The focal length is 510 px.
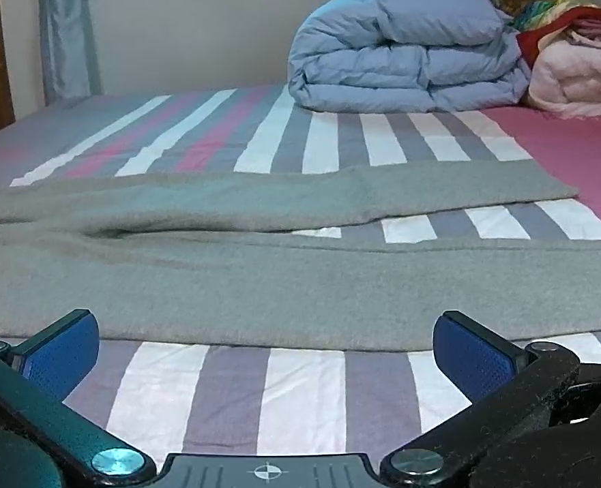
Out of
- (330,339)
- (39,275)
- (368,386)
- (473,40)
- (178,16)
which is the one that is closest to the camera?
(368,386)

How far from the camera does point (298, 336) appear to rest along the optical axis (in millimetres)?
400

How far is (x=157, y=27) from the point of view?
1845 mm

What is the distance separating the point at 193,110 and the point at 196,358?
0.98 m

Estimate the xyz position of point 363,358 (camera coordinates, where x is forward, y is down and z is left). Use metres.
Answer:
(0.372, 0.085, -0.047)

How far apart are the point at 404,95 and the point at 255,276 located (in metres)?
0.74

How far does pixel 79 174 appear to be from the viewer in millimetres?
824

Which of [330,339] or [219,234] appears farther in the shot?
[219,234]

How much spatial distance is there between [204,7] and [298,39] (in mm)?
958

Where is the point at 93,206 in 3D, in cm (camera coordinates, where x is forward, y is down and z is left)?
(65.9, -4.9, 28.4)

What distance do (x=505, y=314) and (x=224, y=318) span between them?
0.24 meters

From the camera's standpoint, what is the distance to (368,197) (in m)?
0.64

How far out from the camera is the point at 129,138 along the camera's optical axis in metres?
1.03

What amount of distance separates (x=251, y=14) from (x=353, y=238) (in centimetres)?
157.5

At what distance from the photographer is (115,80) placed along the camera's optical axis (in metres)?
1.93

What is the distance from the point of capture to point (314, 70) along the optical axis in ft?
3.54

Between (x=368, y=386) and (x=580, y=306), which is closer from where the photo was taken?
(x=368, y=386)

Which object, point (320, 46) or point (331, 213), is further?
point (320, 46)

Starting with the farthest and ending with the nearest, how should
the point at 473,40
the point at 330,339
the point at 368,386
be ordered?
1. the point at 473,40
2. the point at 330,339
3. the point at 368,386

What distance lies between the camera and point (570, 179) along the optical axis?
2.173 feet

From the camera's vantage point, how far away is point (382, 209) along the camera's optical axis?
1.982 feet

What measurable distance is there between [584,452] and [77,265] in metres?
0.54

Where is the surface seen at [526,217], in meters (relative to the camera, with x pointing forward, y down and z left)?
(0.560, -0.026, -0.268)
